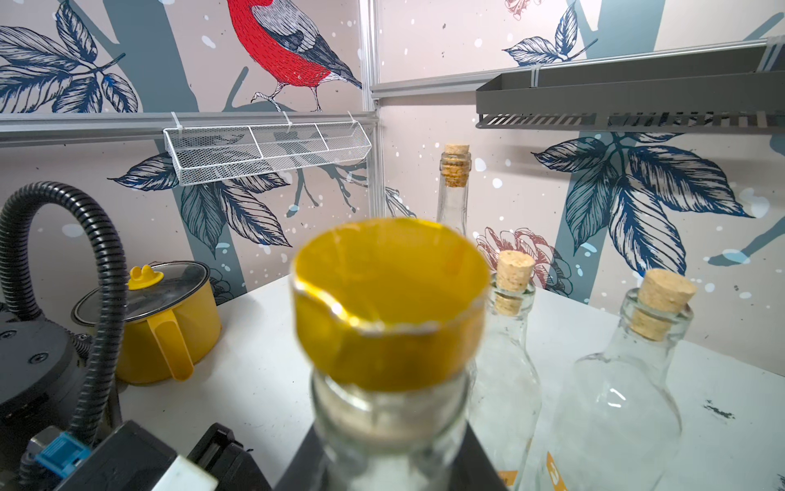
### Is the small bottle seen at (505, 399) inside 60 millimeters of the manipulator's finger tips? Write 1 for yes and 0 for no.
0

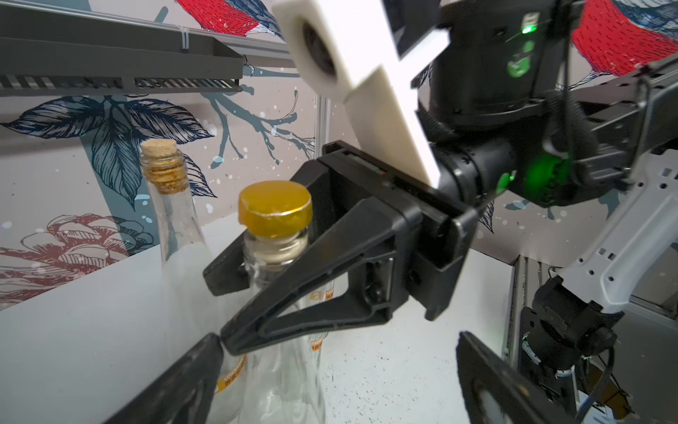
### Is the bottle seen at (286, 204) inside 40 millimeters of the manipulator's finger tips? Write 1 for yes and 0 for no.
0

